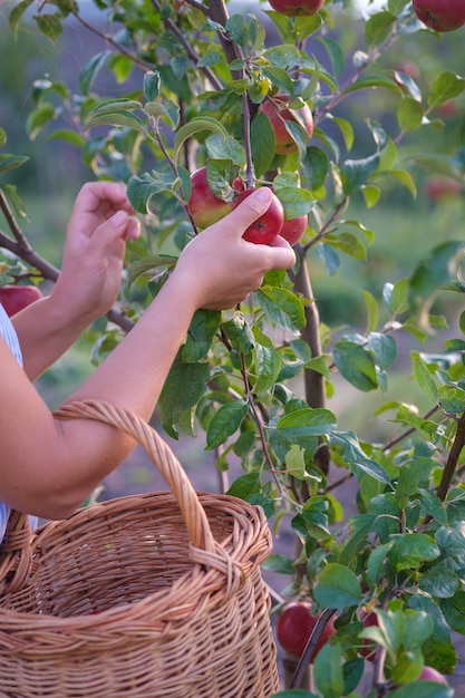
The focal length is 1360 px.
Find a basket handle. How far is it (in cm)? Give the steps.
Position in the image: (157, 457)
Opposite edges: (91, 399), (218, 551)
Span in the image = sqrt((218 - 91)^2 + (551 - 399)^2) = 198 px
Actual span: about 18.3 cm
Depth = focal length * actual span / span in the image = 1360 * 18.3 / 198 = 125.7 cm
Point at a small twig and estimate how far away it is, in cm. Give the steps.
Position in the image: (311, 647)
Opposite edges: (292, 687), (328, 609)
Span in the image = sqrt((328 - 292)^2 + (687 - 609)^2) = 86 px
Actual span: about 9.4 cm
Depth = focal length * actual span / span in the image = 1360 * 9.4 / 86 = 148.7 cm
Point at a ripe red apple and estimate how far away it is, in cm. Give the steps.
Position in the image: (207, 200)
Opposite edges: (205, 167), (207, 226)
Span in the image = sqrt((207 - 205)^2 + (226 - 167)^2) = 59 px
Actual span: about 6.1 cm
Depth = focal length * actual span / span in the image = 1360 * 6.1 / 59 = 140.6 cm
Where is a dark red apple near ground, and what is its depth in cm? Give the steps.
Position in the image: (300, 629)
Opposite edges: (279, 617), (326, 642)
Span in the image = sqrt((326 - 279)^2 + (642 - 617)^2) = 53 px
Actual span: about 6.6 cm
Depth = focal length * actual span / span in the image = 1360 * 6.6 / 53 = 169.4 cm
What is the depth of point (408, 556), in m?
1.324
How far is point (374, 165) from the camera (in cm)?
171.8
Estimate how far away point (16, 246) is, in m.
1.747
